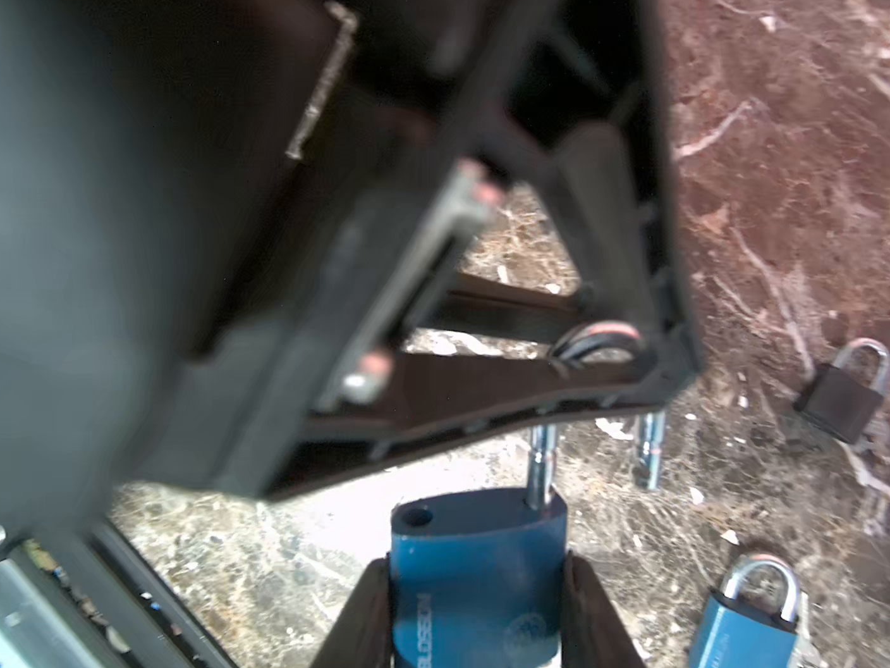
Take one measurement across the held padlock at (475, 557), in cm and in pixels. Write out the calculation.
Real size ≈ 3.4 cm
Edge pixels: (389, 561), (565, 554)
Size in pixels = √((565 − 389)² + (561 − 554)²) = 176 px
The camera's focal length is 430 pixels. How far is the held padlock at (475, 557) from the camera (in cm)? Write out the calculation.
Distance = focal length × real size ÷ size in pixels = 430 × 3.4 ÷ 176 = 8.3 cm
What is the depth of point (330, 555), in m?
0.24
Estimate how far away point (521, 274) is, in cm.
23.7
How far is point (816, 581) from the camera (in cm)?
23.4
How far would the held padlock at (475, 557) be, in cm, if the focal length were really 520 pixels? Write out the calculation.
Distance = focal length × real size ÷ size in pixels = 520 × 3.4 ÷ 176 = 10.0 cm
